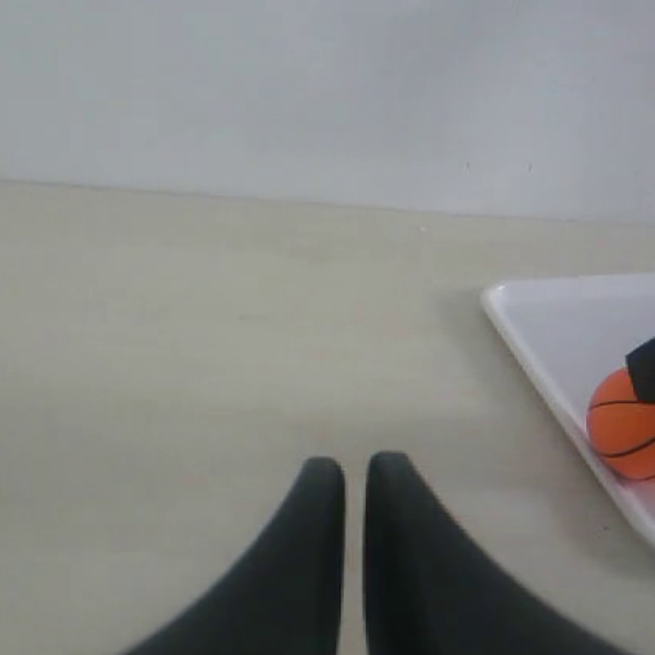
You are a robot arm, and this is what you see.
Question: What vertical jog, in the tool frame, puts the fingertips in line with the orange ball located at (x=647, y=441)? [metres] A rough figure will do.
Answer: 0.11m down

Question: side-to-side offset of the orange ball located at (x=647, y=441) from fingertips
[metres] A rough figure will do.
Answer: 0.14m right

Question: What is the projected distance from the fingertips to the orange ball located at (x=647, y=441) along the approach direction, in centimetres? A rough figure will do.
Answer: approximately 24cm

